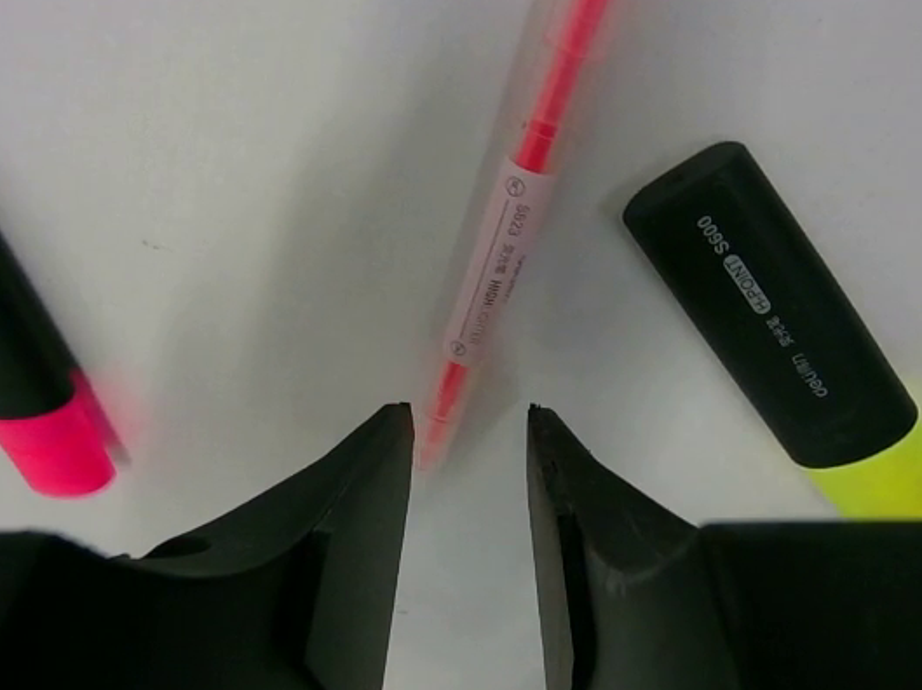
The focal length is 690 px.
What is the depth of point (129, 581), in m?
0.042
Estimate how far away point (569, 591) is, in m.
0.081
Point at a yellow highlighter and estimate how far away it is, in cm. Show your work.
Location: (715, 227)
Endpoints: (743, 389), (856, 313)
Size in pixels = sqrt((856 - 743)^2 + (389 - 313)^2) = 136 px
True size ≈ 2.5 cm
Depth = focal length * true size / size in pixels = 690 * 2.5 / 136 = 12.7 cm
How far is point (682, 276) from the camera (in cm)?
12.4
